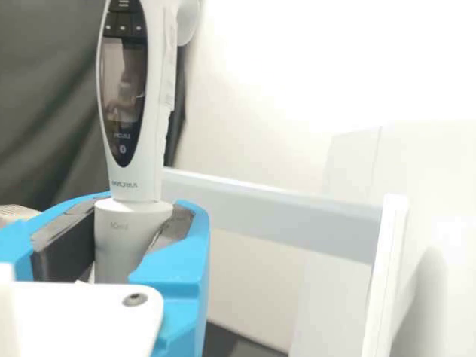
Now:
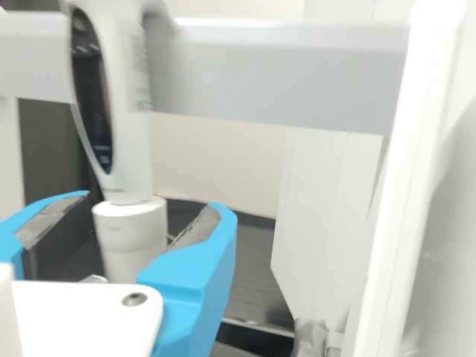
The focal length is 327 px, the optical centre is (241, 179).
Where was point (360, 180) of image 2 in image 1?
[362, 296]
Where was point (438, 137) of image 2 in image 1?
[398, 264]
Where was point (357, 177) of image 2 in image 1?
[360, 293]
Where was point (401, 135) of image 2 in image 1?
[378, 261]
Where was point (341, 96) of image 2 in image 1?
[346, 236]
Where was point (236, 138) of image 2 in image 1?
[257, 261]
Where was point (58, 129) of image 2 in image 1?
hidden
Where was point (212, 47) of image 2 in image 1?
[276, 202]
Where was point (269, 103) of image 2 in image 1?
[305, 234]
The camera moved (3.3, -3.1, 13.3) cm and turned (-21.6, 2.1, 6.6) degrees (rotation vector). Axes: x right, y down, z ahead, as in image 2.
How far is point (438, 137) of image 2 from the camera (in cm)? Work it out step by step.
In image 1: (398, 264)
Lens distortion: small
Without the rotation = (398, 264) rotated by (21.6, -2.1, -6.6) degrees = (383, 121)
Disparity in x = 383 - 438 = -55 px
Pixels from centre = 383 - 241 = 142 px
Depth = (focal length * move right - pixels from centre * move ahead) / disparity = (327 * 3.3 - 142 * 13.3) / (-55) = (1079.1 - 1888.6) / (-55) = -809.5 / (-55) = 14.7 cm
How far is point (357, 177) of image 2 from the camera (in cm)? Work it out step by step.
In image 1: (360, 293)
Lens distortion: small
Without the rotation = (360, 293) rotated by (21.6, -2.1, -6.6) degrees = (346, 152)
Disparity in y = 152 - 177 = -25 px
Pixels from centre = 152 - 179 = -27 px
Depth = (focal length * move down - pixels from centre * move ahead) / disparity = (327 * (-3.1) - (-27) * 13.3) / (-25) = (-1013.7 - (-359.1)) / (-25) = -654.6 / (-25) = 26.2 cm
